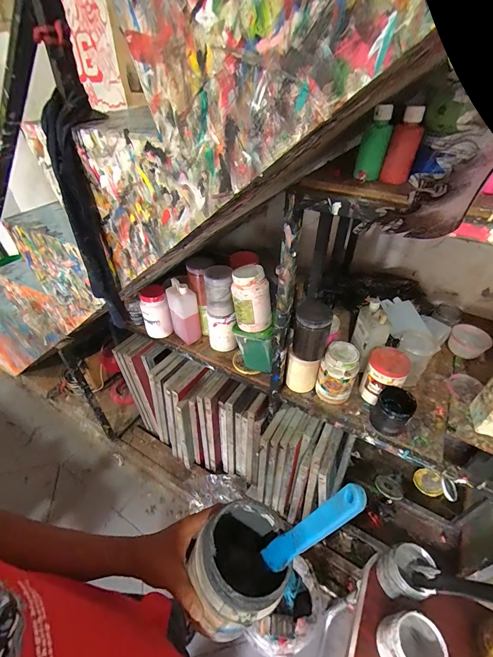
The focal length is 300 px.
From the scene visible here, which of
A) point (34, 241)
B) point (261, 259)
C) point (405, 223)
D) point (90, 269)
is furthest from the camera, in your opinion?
point (261, 259)

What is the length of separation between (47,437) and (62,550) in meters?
1.516

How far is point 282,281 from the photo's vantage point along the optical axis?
65.8cm

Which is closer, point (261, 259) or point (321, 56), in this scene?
point (321, 56)

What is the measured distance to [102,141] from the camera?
43.9 centimetres

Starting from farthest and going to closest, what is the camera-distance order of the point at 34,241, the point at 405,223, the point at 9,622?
the point at 34,241
the point at 405,223
the point at 9,622

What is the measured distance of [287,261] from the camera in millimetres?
619

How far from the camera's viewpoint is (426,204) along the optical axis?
0.290 metres

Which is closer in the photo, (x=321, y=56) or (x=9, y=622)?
(x=9, y=622)

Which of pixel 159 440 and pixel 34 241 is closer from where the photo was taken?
pixel 34 241

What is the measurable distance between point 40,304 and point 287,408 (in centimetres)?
82.3

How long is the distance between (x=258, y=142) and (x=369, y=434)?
0.752m

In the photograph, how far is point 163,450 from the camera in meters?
1.404

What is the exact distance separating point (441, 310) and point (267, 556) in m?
1.007

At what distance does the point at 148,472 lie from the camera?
1401mm

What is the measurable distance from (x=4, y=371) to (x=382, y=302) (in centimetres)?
211.1

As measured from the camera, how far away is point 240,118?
1.089 ft

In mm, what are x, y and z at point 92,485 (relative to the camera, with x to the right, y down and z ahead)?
(-737, 755, 1460)

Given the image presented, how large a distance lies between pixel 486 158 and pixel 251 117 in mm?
221

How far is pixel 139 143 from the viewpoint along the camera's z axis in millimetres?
406

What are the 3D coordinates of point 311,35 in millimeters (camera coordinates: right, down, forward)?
(56, -253, 263)

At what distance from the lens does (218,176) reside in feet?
1.262

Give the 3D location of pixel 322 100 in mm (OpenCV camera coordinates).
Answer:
(71, -214, 287)
